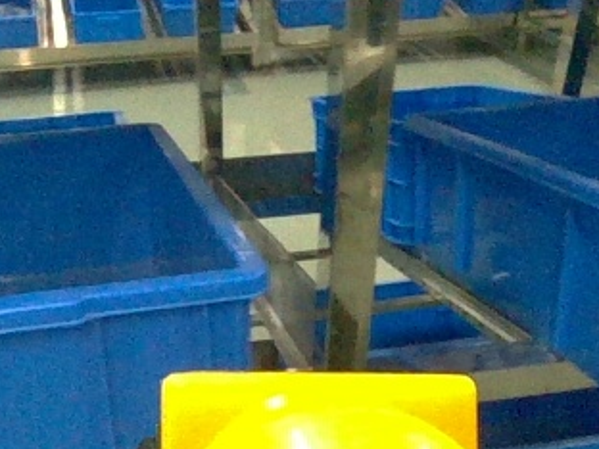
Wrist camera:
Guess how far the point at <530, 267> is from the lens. Approx. 76 centimeters.
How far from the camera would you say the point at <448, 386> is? Approx. 8 centimeters.
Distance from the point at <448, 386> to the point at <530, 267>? Approx. 71 centimeters.
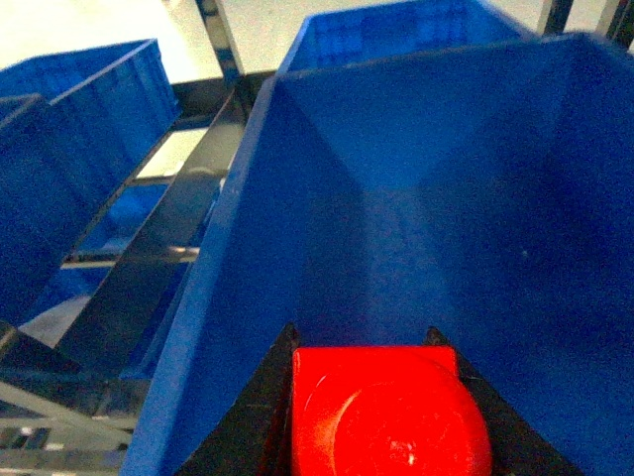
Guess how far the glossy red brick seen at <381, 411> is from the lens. Approx. 6 centimeters.
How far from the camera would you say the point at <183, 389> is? Approx. 18 centimeters.
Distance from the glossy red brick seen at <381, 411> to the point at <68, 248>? Approx. 61 centimeters.
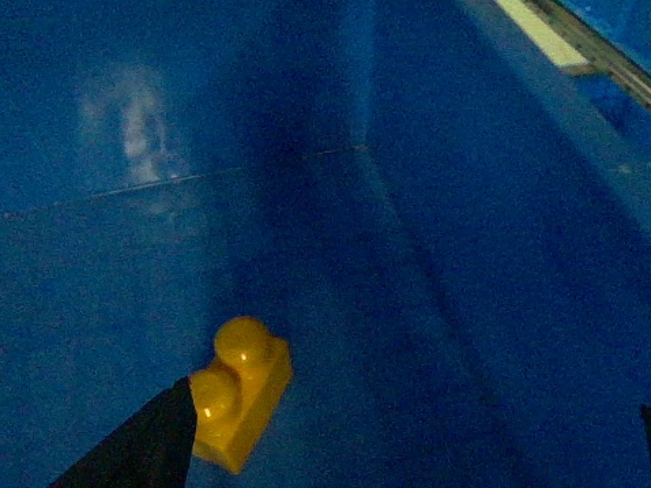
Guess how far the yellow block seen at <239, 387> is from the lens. Approx. 26 centimeters.
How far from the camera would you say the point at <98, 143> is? Approx. 39 centimeters.
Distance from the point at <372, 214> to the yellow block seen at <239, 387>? Approx. 18 centimeters.
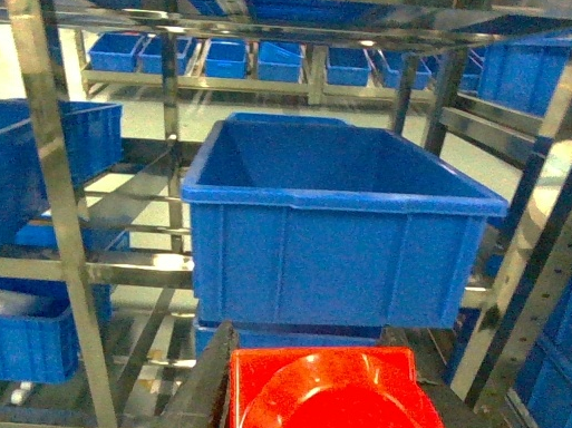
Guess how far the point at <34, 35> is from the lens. Approx. 50 centimeters.
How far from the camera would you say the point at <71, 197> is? Approx. 59 centimeters.
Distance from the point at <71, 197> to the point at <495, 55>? Approx. 113 centimeters.
